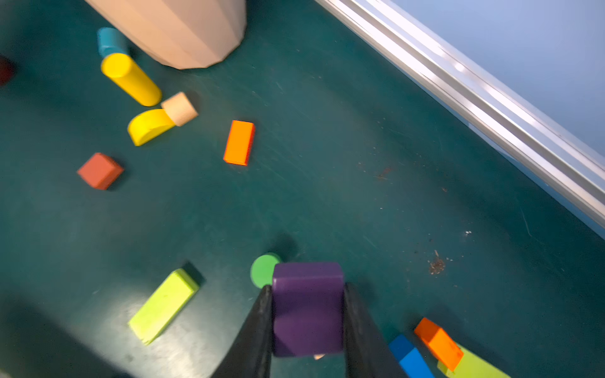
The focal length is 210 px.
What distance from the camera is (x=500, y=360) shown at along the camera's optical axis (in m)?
0.227

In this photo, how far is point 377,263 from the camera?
0.249 metres

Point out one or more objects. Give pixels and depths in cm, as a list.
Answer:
- green cylinder (263, 270): 21.4 cm

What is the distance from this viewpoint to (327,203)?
264 mm

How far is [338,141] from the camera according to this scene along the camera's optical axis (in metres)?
0.286

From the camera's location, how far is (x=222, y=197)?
0.262 meters

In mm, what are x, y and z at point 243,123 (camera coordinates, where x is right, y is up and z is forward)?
(-75, 68, 273)

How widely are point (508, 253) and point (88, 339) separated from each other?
18.91 inches

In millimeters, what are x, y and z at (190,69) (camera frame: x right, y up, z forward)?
(-159, 147, 303)

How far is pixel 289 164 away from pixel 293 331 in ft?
0.678

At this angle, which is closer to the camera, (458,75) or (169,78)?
(458,75)

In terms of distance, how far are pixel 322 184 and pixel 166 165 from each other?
0.200m

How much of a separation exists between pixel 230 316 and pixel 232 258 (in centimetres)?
5.6

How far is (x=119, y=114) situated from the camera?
286mm

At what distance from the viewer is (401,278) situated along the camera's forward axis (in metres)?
0.245

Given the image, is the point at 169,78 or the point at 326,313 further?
the point at 169,78

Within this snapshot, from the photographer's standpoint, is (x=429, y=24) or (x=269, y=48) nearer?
(x=429, y=24)

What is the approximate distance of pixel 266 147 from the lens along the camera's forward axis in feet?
0.918
